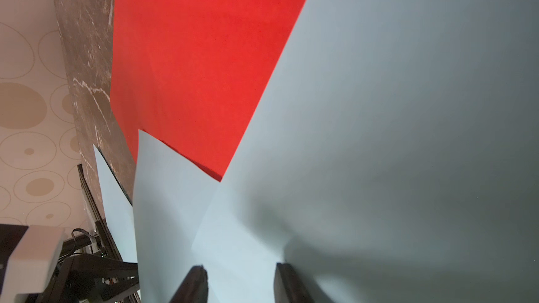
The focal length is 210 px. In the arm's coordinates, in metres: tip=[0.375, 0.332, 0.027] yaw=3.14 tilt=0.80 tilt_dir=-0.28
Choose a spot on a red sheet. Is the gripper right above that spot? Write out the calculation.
Red sheet: at (203, 28)
Spot straight below the gripper: (263, 258)
Error right in the image ≈ -0.040 m
Error up in the image ≈ 0.104 m
Image right, in the arm's axes = (cos(yaw), sin(yaw)) = (cos(3.14), sin(3.14)) = (-1.000, 0.002)
Image up, in the arm's axes = (-sin(yaw), cos(yaw)) = (-0.002, -1.000)
Move = error right * image right + error up * image up = -0.040 * (-1.000, 0.002) + 0.104 * (-0.002, -1.000) = (0.040, -0.104) m
Target = tip + move = (0.375, 0.332) + (0.040, -0.104) = (0.415, 0.228) m
Length of the move = sqrt(0.040^2 + (-0.104)^2) = 0.111 m
Lined up (within 0.02 m)? 0.111 >= 0.02, so no
